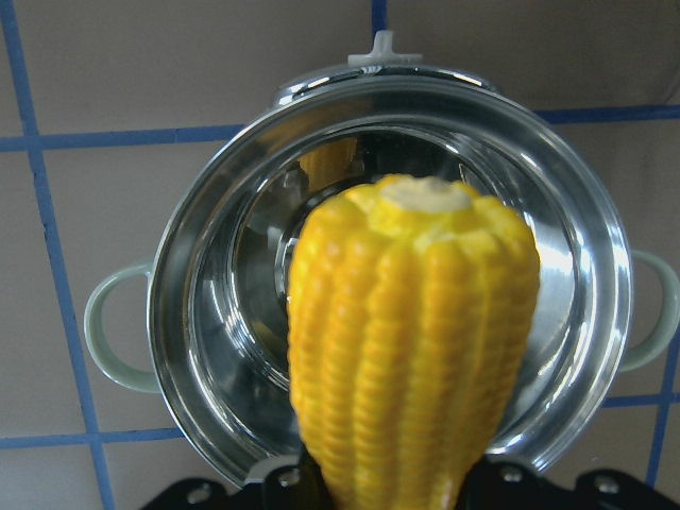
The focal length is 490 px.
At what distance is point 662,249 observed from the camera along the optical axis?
382 mm

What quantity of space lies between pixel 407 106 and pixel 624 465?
0.403 meters

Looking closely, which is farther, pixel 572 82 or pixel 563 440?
pixel 572 82

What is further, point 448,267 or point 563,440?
point 563,440

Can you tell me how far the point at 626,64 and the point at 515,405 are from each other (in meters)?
0.248

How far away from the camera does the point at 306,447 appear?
0.123 m

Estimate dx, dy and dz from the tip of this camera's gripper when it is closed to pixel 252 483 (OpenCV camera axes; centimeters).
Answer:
(-3.3, -0.5, -4.6)

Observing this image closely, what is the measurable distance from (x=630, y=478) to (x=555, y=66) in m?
0.305

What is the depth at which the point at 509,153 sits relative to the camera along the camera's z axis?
0.241 metres

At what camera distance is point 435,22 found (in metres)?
0.329

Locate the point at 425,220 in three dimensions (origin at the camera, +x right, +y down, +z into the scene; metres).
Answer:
(0.015, -0.006, 0.090)

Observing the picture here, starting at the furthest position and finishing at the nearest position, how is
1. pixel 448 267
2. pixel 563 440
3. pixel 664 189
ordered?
1. pixel 664 189
2. pixel 563 440
3. pixel 448 267

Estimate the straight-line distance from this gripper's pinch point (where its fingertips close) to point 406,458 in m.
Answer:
0.061

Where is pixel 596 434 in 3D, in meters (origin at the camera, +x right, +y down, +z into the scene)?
(0.220, 0.157, 0.428)

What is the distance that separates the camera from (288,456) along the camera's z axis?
12.1cm

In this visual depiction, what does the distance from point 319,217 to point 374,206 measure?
1.1 cm

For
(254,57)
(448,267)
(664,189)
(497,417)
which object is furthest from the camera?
(664,189)

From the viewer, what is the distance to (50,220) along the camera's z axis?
0.354 metres

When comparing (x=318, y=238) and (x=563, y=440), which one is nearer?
(x=318, y=238)

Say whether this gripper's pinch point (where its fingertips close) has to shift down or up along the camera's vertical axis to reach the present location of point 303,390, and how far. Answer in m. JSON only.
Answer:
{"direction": "up", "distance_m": 0.030}

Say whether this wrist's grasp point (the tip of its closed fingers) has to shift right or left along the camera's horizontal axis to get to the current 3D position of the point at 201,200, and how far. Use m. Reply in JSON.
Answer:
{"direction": "left", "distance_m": 0.076}

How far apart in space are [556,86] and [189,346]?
29.6cm

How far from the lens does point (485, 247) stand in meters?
0.087

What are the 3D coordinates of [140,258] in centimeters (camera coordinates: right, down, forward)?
(-15.2, 0.3, 36.5)

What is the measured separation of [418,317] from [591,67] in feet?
1.093

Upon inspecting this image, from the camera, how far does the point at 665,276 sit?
26.0 cm

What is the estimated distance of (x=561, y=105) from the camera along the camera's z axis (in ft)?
1.141
